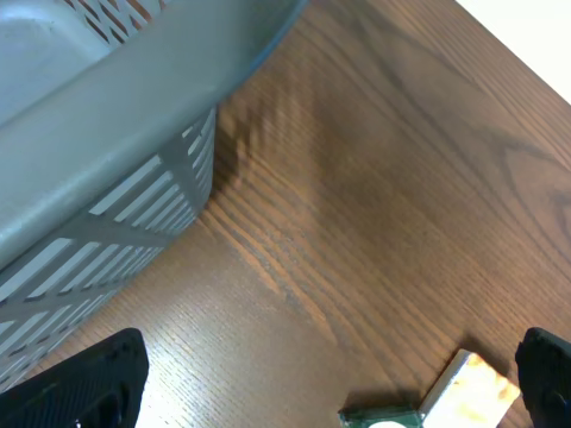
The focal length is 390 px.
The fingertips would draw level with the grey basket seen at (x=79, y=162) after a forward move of 0.5 centimetres.
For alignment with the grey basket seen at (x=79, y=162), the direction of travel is left.
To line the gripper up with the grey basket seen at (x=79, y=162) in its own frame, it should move 5.1 centimetres left and 4.7 centimetres up.
